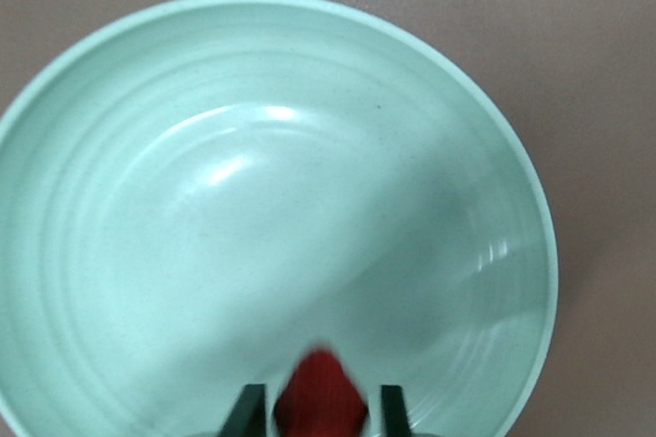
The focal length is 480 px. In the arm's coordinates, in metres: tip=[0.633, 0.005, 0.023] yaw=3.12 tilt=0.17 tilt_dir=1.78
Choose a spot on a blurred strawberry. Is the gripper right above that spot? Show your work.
Blurred strawberry: at (321, 410)
Going straight down, the gripper lands at: (321, 412)
Offset right in the image ≈ 0.000 m
Offset up in the image ≈ 0.009 m
Image right, in the arm's axes = (cos(yaw), sin(yaw)) = (cos(3.12), sin(3.12)) = (-1.000, 0.022)
Image up, in the arm's axes = (-sin(yaw), cos(yaw)) = (-0.022, -1.000)
Move = offset right * image right + offset up * image up = 0.000 * (-1.000, 0.022) + 0.009 * (-0.022, -1.000) = (0.000, -0.009) m
Target = tip + move = (0.633, 0.005) + (0.000, -0.009) = (0.633, -0.004) m
Length of the move = sqrt(0.000^2 + (-0.009)^2) = 0.009 m
Lined up (within 0.02 m)? 0.009 < 0.02, so yes
